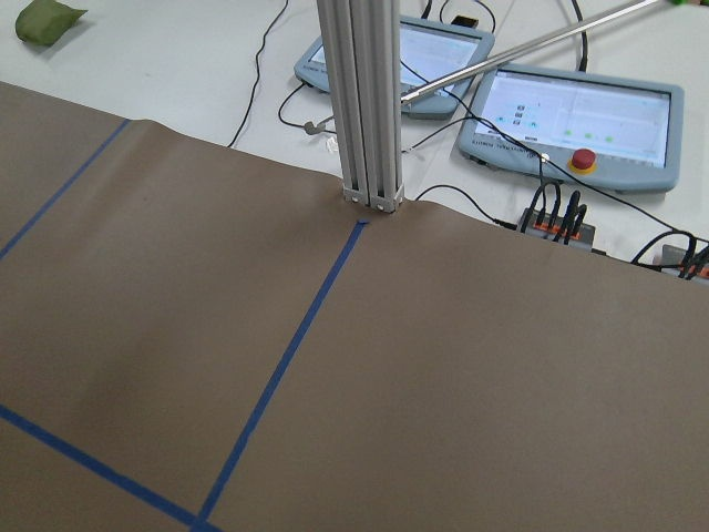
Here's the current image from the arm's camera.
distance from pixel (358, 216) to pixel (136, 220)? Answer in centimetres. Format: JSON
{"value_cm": 29.5}
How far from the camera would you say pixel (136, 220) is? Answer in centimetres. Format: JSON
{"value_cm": 66.5}
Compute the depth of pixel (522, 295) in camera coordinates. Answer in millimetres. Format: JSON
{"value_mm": 522}
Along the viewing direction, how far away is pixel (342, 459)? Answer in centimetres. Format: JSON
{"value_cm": 49.1}
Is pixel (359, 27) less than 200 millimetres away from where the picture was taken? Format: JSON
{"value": false}
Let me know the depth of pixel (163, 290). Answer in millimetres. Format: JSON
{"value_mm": 612}
